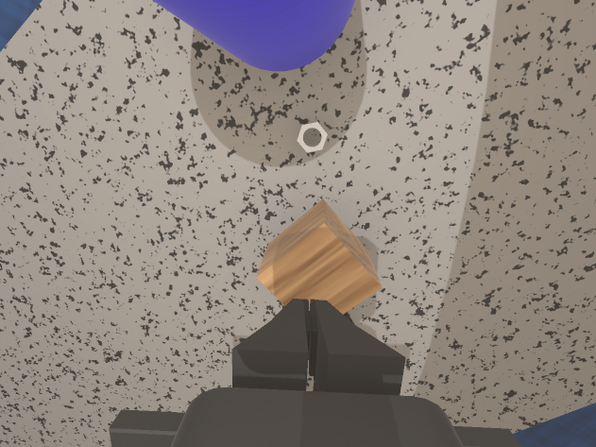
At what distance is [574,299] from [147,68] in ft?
0.839

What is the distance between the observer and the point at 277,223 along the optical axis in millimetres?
173

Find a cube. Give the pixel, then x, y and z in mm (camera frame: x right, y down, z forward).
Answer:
[319, 262], at (9, 17, 136)

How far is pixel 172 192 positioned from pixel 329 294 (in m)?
0.100

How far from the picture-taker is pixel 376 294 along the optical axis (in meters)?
0.184

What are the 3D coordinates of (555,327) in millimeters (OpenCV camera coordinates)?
(150, 61, 184)

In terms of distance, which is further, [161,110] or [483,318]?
[483,318]

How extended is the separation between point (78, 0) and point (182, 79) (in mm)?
55

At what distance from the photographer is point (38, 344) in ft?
0.698

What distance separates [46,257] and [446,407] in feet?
0.893

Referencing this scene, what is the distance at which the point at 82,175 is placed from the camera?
17.1cm

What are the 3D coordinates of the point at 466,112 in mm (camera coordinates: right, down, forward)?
(78, -51, 150)

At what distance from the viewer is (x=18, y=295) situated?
20.0 centimetres

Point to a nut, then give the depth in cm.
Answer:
(319, 144), 15.2 cm

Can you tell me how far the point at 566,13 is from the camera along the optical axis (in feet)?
0.444

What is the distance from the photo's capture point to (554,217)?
0.163 meters

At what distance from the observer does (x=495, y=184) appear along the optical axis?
0.160 meters
